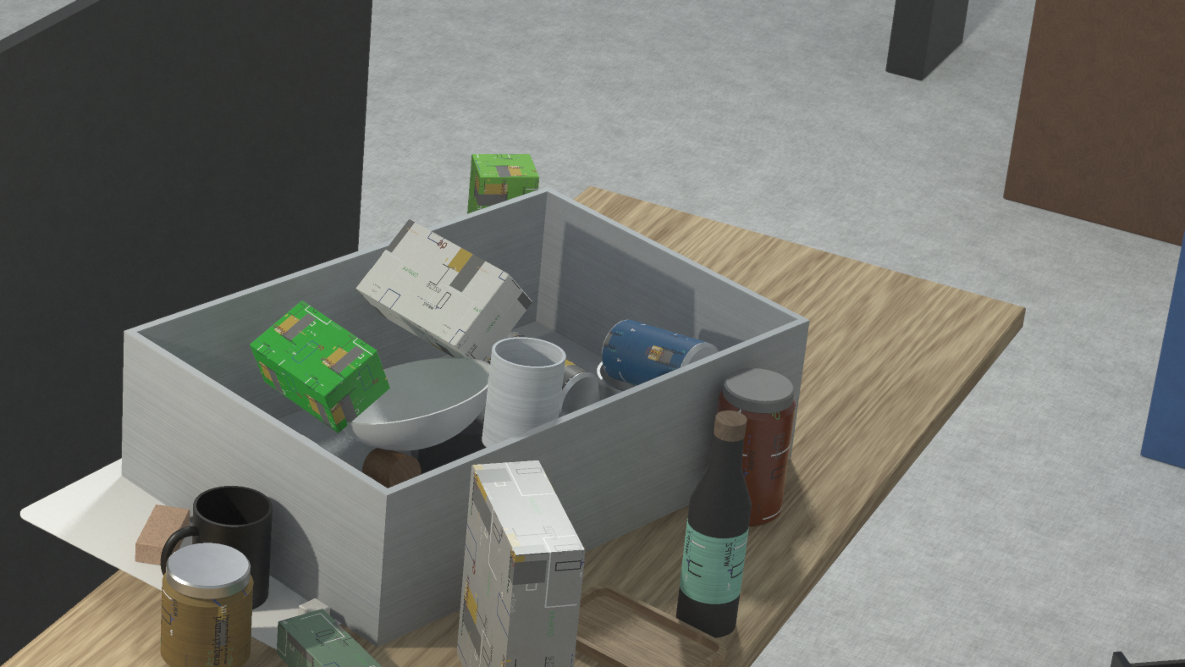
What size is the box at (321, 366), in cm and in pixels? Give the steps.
Actual size ≈ 13.2 cm
Edges: (268, 329), (372, 402)
Size in pixels = sqrt((372 - 268)^2 + (402 - 329)^2) = 127 px
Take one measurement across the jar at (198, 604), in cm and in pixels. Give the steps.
Actual size ≈ 8.3 cm
Edges: (162, 604), (251, 606)
Size in pixels = sqrt((251 - 162)^2 + (606 - 604)^2) = 89 px
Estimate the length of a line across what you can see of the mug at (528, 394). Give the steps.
Actual size ≈ 7.2 cm
Edges: (488, 390), (560, 398)
Size in pixels = sqrt((560 - 488)^2 + (398 - 390)^2) = 72 px
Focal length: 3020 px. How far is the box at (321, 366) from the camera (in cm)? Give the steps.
Distance = focal length * actual size / size in pixels = 3020 * 13.2 / 127 = 313.9 cm
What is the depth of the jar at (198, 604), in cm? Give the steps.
Distance = focal length * actual size / size in pixels = 3020 * 8.3 / 89 = 281.6 cm
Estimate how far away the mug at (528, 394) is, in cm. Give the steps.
Distance = focal length * actual size / size in pixels = 3020 * 7.2 / 72 = 302.0 cm
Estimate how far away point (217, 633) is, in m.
2.796
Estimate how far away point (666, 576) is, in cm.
305.1
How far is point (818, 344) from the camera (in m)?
3.529
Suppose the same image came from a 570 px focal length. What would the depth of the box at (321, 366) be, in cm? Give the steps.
Distance = focal length * actual size / size in pixels = 570 * 13.2 / 127 = 59.2 cm
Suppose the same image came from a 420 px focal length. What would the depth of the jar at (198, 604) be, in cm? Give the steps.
Distance = focal length * actual size / size in pixels = 420 * 8.3 / 89 = 39.2 cm
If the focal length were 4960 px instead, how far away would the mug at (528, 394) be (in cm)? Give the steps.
Distance = focal length * actual size / size in pixels = 4960 * 7.2 / 72 = 496.0 cm
